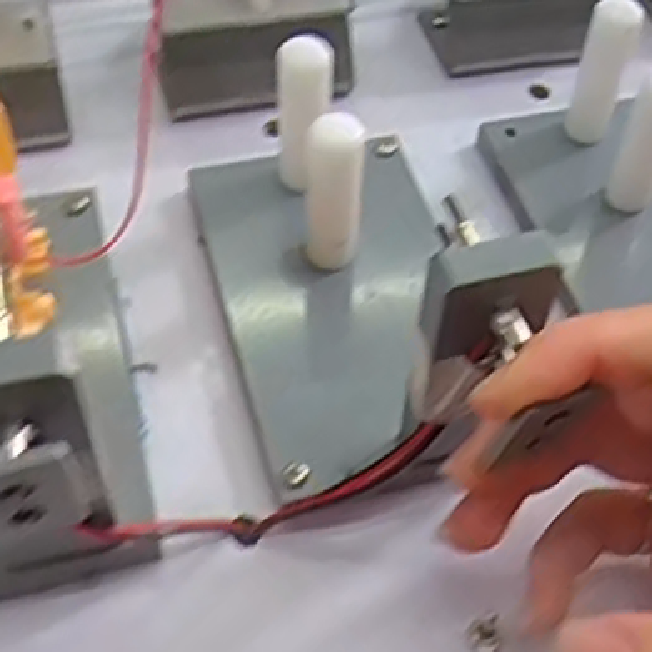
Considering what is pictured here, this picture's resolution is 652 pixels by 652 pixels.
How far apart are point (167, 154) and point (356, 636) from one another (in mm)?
168

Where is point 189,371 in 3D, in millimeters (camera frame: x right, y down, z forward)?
(-38, 12, 287)

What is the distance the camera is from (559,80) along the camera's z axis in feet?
1.181

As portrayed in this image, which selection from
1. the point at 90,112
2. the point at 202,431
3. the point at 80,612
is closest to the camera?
the point at 80,612

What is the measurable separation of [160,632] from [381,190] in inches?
6.06

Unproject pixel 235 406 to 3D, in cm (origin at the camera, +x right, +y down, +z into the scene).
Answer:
(-2.4, 2.2, 28.2)

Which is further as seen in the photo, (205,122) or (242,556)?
(205,122)

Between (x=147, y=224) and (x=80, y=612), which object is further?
(x=147, y=224)

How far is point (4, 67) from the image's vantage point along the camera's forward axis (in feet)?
1.014

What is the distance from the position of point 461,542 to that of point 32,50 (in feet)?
0.640

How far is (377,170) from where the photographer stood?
0.331m

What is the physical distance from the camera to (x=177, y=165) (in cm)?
33.0

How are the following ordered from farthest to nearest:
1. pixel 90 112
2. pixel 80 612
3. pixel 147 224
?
pixel 90 112 > pixel 147 224 > pixel 80 612

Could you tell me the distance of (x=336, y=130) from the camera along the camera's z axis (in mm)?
265

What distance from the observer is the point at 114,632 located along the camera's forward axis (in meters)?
0.244

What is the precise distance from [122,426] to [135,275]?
51 millimetres

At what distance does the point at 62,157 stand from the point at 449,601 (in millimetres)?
190

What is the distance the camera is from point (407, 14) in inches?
15.08

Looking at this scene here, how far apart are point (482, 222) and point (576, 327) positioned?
14.5 cm

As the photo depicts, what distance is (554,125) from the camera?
340 mm

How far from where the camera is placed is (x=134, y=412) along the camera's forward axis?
280mm

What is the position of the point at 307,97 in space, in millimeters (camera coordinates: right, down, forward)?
(-5, -66, 292)

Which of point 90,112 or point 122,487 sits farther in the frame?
point 90,112
